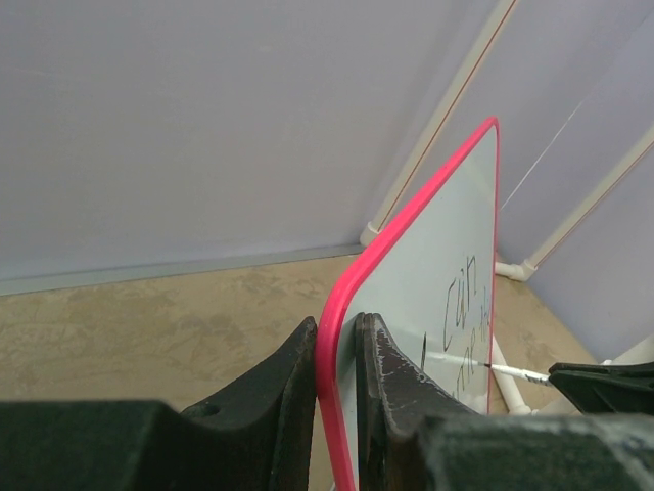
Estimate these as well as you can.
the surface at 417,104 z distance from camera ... 66 cm
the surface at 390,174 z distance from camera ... 74 cm
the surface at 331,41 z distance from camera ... 52 cm
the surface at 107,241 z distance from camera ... 56 cm
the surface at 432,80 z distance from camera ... 64 cm
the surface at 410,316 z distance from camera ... 18 cm
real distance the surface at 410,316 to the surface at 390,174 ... 59 cm
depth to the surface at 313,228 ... 74 cm
